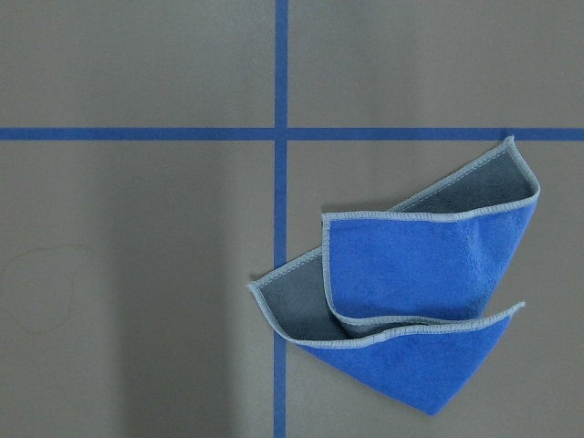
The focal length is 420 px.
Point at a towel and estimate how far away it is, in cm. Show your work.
Pixel: (386, 303)
Edges: (328, 362), (531, 172)
Size in the image = sqrt((531 - 328)**2 + (362 - 172)**2) = 278 px
True size ~ 21.3 cm
Distance from the camera = focal length * true size / size in the image = 420 * 21.3 / 278 = 32.2 cm
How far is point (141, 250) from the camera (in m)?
0.340
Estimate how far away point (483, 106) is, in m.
0.335
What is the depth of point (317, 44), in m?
0.333
